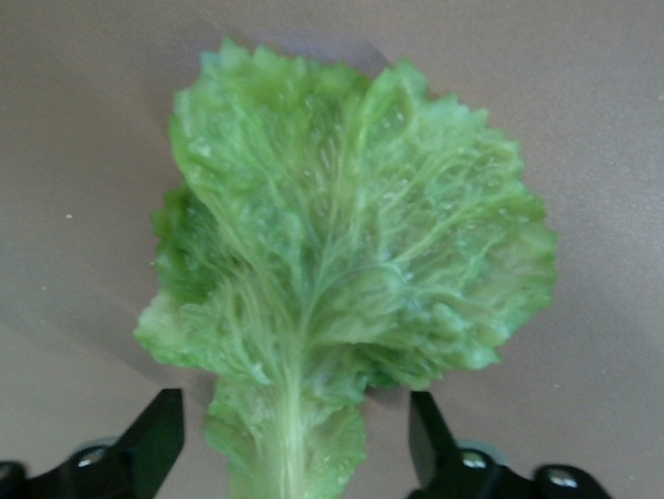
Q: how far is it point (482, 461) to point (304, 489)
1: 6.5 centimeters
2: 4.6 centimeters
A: 1: 6.5 centimeters
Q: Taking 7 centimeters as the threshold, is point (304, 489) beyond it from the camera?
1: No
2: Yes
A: 2: Yes
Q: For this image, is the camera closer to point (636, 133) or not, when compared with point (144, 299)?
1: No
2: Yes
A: 2: Yes
